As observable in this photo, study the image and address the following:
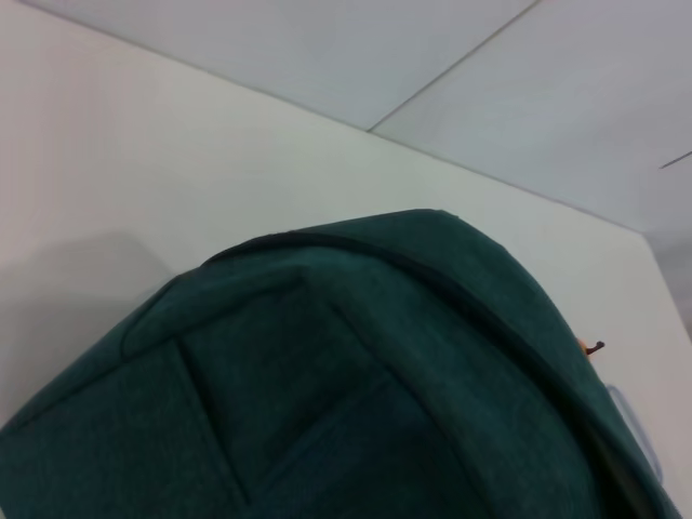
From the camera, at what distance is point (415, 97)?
52.1 cm

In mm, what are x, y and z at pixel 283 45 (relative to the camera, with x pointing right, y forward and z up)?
(-36, 432, 142)

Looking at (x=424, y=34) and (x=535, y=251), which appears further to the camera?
(x=535, y=251)

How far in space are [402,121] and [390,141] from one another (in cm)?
2.9

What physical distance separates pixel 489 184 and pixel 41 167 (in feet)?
1.519

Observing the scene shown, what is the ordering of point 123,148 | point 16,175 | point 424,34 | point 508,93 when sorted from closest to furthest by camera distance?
point 16,175, point 123,148, point 424,34, point 508,93

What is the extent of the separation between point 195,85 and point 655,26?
1.113 feet

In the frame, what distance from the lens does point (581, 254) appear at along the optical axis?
0.771 metres

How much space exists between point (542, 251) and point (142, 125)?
1.524 ft

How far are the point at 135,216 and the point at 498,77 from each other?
310 millimetres

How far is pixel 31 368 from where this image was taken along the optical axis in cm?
28.2

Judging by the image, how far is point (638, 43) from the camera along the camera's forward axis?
509mm

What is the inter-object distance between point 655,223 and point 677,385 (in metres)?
0.226

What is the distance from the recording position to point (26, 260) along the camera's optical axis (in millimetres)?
300

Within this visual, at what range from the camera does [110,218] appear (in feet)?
1.118

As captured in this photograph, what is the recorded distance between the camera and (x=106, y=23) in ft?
1.260

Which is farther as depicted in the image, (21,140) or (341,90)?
(341,90)

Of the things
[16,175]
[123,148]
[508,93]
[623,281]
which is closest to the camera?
[16,175]

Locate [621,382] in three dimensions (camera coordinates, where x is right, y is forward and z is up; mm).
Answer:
(299, 705, -127)

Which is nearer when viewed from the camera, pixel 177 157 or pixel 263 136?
pixel 177 157

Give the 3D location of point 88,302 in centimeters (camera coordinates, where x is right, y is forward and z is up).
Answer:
(-11.8, 31.3, -1.9)

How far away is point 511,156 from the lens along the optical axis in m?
0.644

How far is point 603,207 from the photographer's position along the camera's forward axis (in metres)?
0.820
